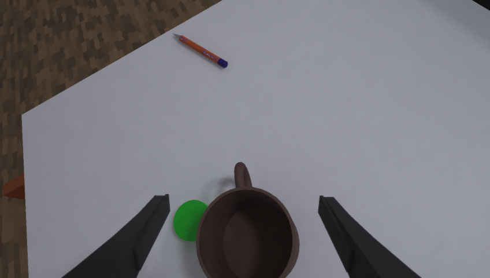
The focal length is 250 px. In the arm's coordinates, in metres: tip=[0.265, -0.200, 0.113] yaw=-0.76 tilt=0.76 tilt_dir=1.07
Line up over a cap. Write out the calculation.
Cap: at (188, 219)
Where the gripper would land if lowered vertically: (279, 231)
Offset right in the image ≈ -0.108 m
Offset up in the image ≈ 0.013 m
Image right, in the arm's axes = (cos(yaw), sin(yaw)) = (cos(-0.76), sin(-0.76)) = (0.725, -0.689)
Image up, in the arm's axes = (-sin(yaw), cos(yaw)) = (0.689, 0.725)
Move = offset right × image right + offset up × image up = -0.108 × (0.725, -0.689) + 0.013 × (0.689, 0.725) = (-0.069, 0.084) m
Target = tip + move = (0.265, -0.200) + (-0.069, 0.084) = (0.196, -0.116) m
Length of the move = √((-0.069)² + 0.084²) = 0.109 m
Lined up to begin with (within 0.02 m)? 0.109 ≥ 0.02, so no
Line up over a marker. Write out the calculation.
Marker: at (202, 51)
Where the gripper would land if lowered vertically: (279, 231)
Offset right in the image ≈ -0.115 m
Offset up in the image ≈ 0.285 m
Image right, in the arm's axes = (cos(yaw), sin(yaw)) = (cos(-0.76), sin(-0.76)) = (0.725, -0.689)
Image up, in the arm's axes = (-sin(yaw), cos(yaw)) = (0.689, 0.725)
Move = offset right × image right + offset up × image up = -0.115 × (0.725, -0.689) + 0.285 × (0.689, 0.725) = (0.113, 0.286) m
Target = tip + move = (0.265, -0.200) + (0.113, 0.286) = (0.378, 0.086) m
Length of the move = √(0.113² + 0.286²) = 0.308 m
Lined up to begin with (within 0.02 m)? 0.308 ≥ 0.02, so no
